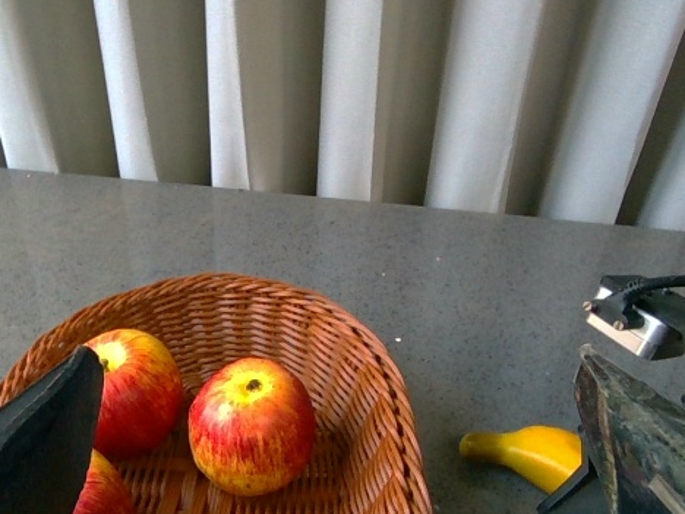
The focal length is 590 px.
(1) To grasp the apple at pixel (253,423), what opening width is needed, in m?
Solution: Close to 0.066 m.
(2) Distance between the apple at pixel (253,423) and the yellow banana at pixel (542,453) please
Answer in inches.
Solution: Close to 7.2 in.
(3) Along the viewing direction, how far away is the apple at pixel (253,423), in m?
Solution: Its depth is about 0.289 m.
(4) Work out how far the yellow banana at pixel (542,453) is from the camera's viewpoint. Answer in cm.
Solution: Approximately 34.6 cm.
